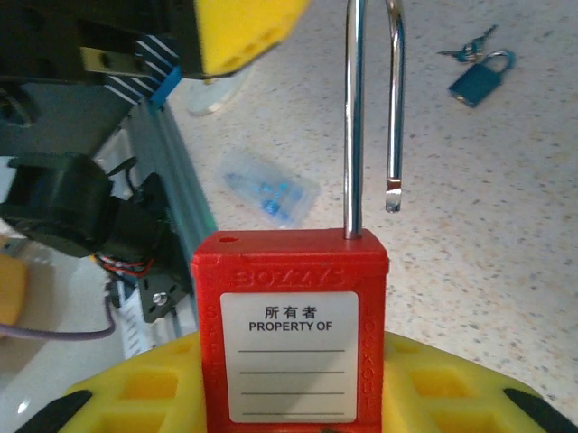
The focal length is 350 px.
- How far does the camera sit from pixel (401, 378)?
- About 6.7 cm
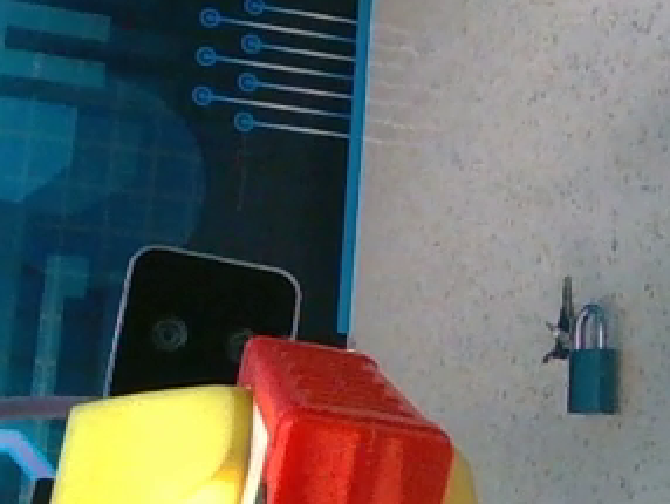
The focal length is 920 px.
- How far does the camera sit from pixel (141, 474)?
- About 12.6 cm
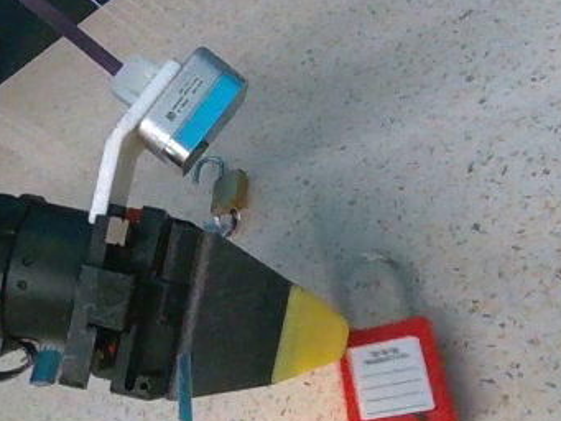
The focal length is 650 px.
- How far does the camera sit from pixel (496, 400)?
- About 25.1 cm
